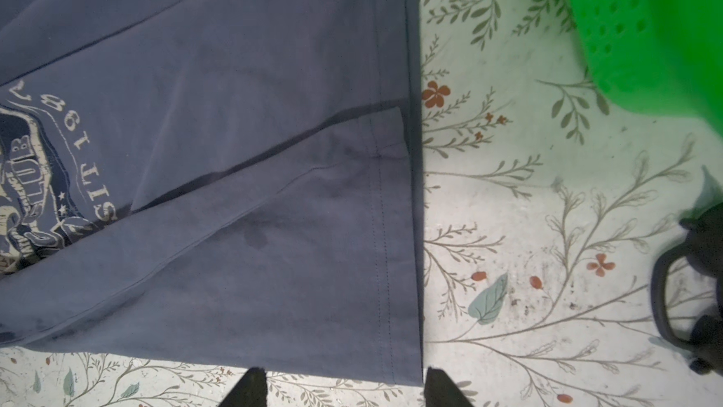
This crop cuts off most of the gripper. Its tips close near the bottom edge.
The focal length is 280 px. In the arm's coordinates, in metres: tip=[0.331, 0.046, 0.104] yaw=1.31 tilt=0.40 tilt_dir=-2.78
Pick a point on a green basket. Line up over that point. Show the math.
Green basket: pixel (663, 36)
Going straight down, the gripper lands at: (376, 287)
Offset right in the picture ≈ 0.098 m
Offset up in the picture ≈ 0.107 m
Picture right, in the arm's axes = (cos(yaw), sin(yaw)) = (cos(1.31), sin(1.31)) = (0.258, 0.966)
Picture up, in the arm's axes = (-sin(yaw), cos(yaw)) = (-0.966, 0.258)
Move = offset right × picture right + offset up × picture up = 0.098 × (0.258, 0.966) + 0.107 × (-0.966, 0.258) = (-0.078, 0.122) m
New position = tip + move = (0.331, 0.046) + (-0.078, 0.122) = (0.253, 0.168) m
Distance to move = √((-0.078)² + 0.122²) = 0.145 m
Lined up before moving (within 0.02 m)? 0.145 ≥ 0.02, so no
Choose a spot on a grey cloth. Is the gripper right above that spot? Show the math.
Grey cloth: pixel (185, 167)
Going straight down, the gripper lands at: (376, 287)
Offset right in the picture ≈ -0.138 m
Offset up in the picture ≈ 0.074 m
Picture right, in the arm's axes = (cos(yaw), sin(yaw)) = (cos(1.31), sin(1.31)) = (0.258, 0.966)
Picture up, in the arm's axes = (-sin(yaw), cos(yaw)) = (-0.966, 0.258)
Move = offset right × picture right + offset up × picture up = -0.138 × (0.258, 0.966) + 0.074 × (-0.966, 0.258) = (-0.107, -0.114) m
New position = tip + move = (0.331, 0.046) + (-0.107, -0.114) = (0.224, -0.068) m
Distance to move = √((-0.107)² + (-0.114)²) = 0.156 m
Lined up (within 0.02 m)? 0.156 ≥ 0.02, so no
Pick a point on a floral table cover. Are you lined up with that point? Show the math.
Floral table cover: pixel (564, 181)
Going straight down, the gripper lands at: (376, 287)
Offset right in the picture ≈ 0.102 m
Offset up in the picture ≈ 0.064 m
Picture right, in the arm's axes = (cos(yaw), sin(yaw)) = (cos(1.31), sin(1.31)) = (0.258, 0.966)
Picture up, in the arm's axes = (-sin(yaw), cos(yaw)) = (-0.966, 0.258)
Move = offset right × picture right + offset up × picture up = 0.102 × (0.258, 0.966) + 0.064 × (-0.966, 0.258) = (-0.036, 0.115) m
New position = tip + move = (0.331, 0.046) + (-0.036, 0.115) = (0.295, 0.161) m
Distance to move = √((-0.036)² + 0.115²) = 0.121 m
Lined up (within 0.02 m)? 0.121 ≥ 0.02, so no
